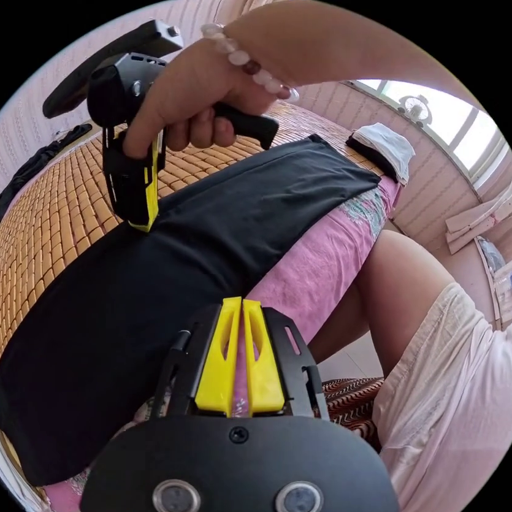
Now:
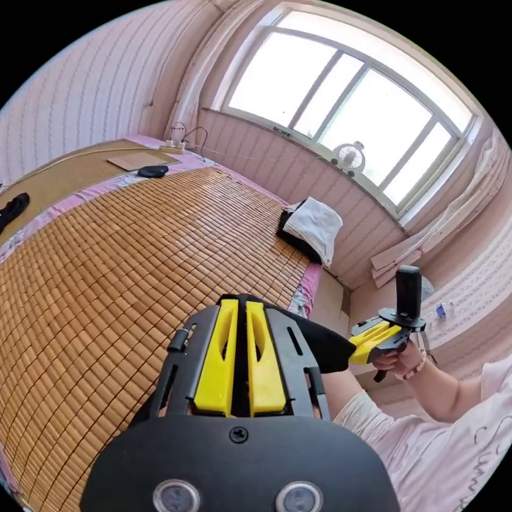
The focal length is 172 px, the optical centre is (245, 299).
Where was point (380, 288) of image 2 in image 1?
[454, 254]
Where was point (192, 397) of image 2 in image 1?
on the gripper
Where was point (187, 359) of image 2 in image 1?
on the gripper
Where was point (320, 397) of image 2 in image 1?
on the gripper
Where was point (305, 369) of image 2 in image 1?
on the gripper
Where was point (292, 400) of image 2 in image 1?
on the gripper
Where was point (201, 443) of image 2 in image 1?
on the gripper
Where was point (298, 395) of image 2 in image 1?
on the gripper
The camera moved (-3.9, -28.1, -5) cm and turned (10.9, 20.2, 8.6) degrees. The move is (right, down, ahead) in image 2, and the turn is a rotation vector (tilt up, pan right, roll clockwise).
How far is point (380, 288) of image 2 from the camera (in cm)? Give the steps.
Same point in image 1: (454, 254)
Lens distortion: too large to triangulate
Depth by eye ≈ 133.8 cm
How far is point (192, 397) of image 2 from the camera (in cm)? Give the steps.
Same point in image 1: it moves with the camera, so can't triangulate
Depth by eye ≈ 6.1 cm
